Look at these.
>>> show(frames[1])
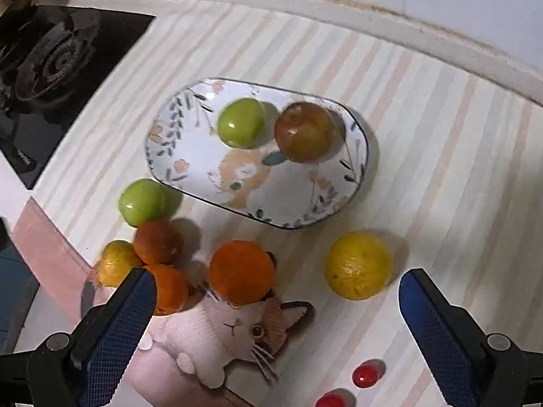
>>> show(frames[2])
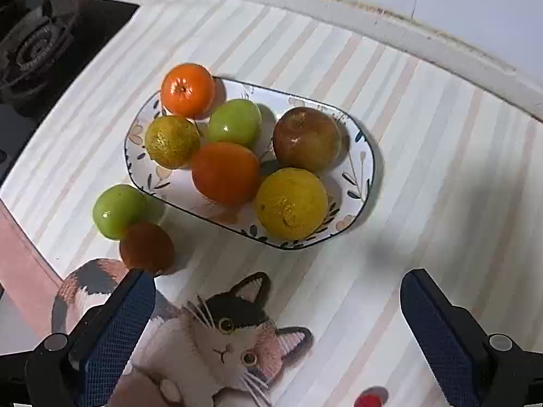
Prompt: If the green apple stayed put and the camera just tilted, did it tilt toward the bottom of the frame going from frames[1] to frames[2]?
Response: No

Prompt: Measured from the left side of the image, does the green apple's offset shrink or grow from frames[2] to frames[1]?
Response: Grow

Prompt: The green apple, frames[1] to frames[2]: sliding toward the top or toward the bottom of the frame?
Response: Toward the bottom

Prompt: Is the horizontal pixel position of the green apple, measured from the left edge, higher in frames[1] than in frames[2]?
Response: Yes

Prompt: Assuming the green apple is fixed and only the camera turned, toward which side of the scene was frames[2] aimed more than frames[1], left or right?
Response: Right

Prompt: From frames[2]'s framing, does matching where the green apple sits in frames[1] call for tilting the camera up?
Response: No

